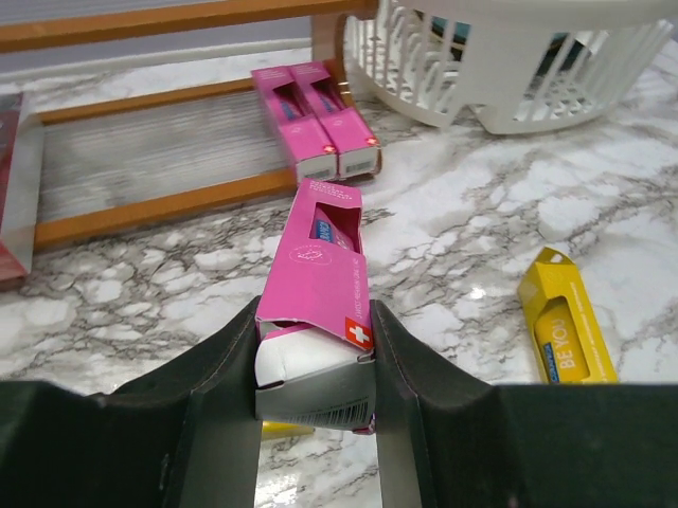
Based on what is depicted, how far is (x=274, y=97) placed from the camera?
0.409m

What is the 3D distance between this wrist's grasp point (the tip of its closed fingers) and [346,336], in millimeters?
35

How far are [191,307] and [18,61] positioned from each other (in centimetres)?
44.1

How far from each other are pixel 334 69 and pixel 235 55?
0.671 feet

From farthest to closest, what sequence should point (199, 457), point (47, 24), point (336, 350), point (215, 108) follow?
point (215, 108), point (47, 24), point (336, 350), point (199, 457)

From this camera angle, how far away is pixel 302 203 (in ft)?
0.657

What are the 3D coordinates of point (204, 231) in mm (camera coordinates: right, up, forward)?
(-124, 25, 375)

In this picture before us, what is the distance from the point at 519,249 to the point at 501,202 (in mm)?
58

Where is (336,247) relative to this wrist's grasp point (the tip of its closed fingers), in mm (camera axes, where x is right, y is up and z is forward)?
(4, 23, 11)

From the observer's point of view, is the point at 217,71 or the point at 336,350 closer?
the point at 336,350

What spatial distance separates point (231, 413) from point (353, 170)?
1.041 feet

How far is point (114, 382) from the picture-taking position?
0.291 metres

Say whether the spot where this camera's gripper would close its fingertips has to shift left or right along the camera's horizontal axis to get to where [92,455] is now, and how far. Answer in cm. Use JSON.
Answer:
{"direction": "left", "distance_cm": 2.0}

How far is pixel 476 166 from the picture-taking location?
44.1 cm

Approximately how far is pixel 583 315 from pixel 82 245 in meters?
0.409

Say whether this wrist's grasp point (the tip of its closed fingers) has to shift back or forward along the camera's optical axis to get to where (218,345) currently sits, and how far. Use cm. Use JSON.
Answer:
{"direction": "back", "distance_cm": 4.9}

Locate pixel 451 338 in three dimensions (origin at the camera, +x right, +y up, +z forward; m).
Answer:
(0.085, -0.061, 0.321)

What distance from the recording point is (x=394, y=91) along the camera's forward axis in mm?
463

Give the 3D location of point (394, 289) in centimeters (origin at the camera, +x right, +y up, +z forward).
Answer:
(4.4, -2.5, 34.6)

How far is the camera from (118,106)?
446 mm

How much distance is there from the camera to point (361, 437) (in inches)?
10.85

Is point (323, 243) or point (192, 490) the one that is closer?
point (192, 490)

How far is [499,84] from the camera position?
1.331ft

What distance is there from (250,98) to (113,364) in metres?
0.332

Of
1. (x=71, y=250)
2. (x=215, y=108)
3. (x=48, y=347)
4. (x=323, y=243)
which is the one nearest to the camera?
(x=323, y=243)

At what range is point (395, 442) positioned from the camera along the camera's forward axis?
75 mm

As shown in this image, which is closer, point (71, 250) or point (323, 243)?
point (323, 243)
